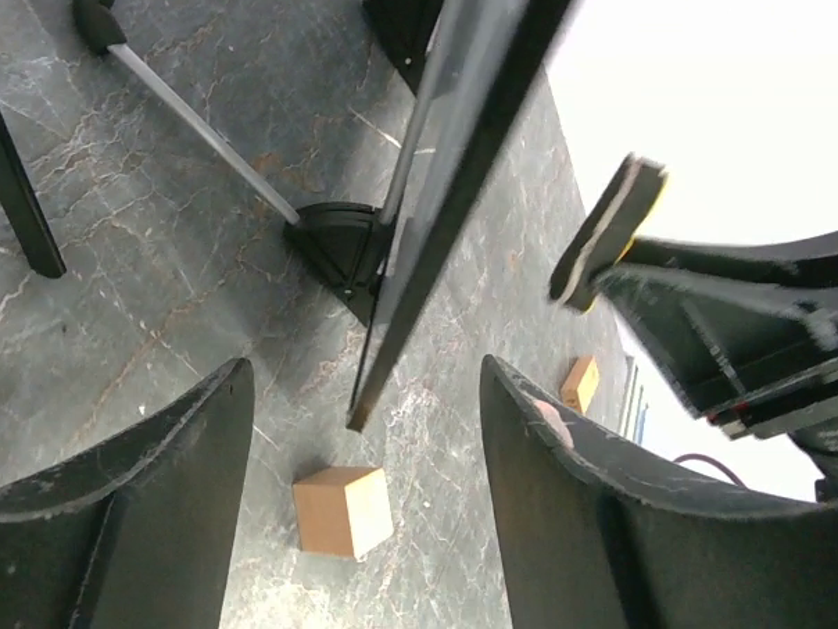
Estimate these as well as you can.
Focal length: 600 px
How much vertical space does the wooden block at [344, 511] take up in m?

0.025

